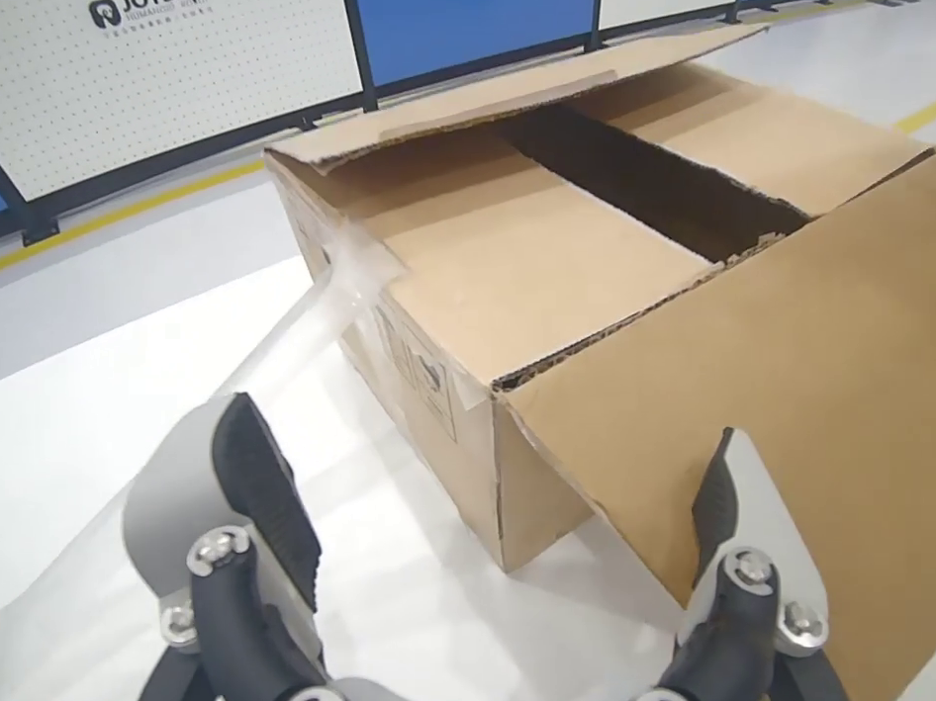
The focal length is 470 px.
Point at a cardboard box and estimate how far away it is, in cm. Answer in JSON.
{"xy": [647, 263], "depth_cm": 19.6}
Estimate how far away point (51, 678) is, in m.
0.24
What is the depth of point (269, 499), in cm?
10.3
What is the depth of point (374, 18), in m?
2.01
